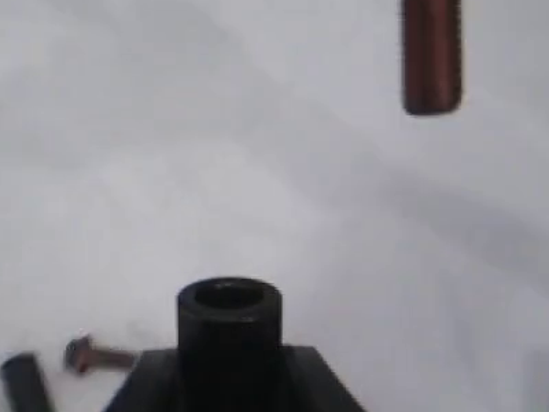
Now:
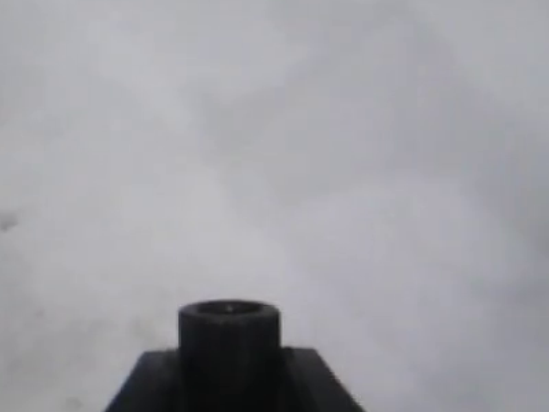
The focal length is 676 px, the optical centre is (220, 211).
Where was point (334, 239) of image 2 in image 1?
[351, 257]
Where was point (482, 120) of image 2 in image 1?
[489, 134]
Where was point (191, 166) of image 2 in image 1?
[218, 197]
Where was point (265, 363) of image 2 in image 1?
on the gripper
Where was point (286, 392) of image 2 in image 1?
on the gripper
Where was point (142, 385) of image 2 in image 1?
on the gripper
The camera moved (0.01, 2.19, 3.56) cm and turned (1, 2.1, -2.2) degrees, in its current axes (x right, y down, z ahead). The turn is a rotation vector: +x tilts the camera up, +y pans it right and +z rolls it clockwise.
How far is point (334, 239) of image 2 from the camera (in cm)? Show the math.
Same point in image 1: (351, 257)
Lens distortion: small
With the camera's turn undone = (351, 257) rotated by (-1, -2.1, 2.2) degrees = (324, 273)
Disparity in y = 273 - 239 = 34 px
Pixels from centre = 273 - 211 = 62 px
Depth = (focal length · move down - pixels from centre · move ahead) / disparity = (676 · 2.19 - 62 · 3.56) / 34 = (1480.44 - 220.72) / 34 = 1259.72 / 34 = 37.1 cm
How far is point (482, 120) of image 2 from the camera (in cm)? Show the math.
Same point in image 1: (489, 134)
Lens distortion: small
With the camera's turn undone = (489, 134) rotated by (-1, -2.1, 2.2) degrees = (463, 157)
Disparity in y = 157 - 120 = 37 px
Pixels from centre = 157 - 211 = -54 px
Depth = (focal length · move down - pixels from centre · move ahead) / disparity = (676 · 2.19 - (-54) · 3.56) / 37 = (1480.44 - (-192.24)) / 37 = 1672.68 / 37 = 45.2 cm
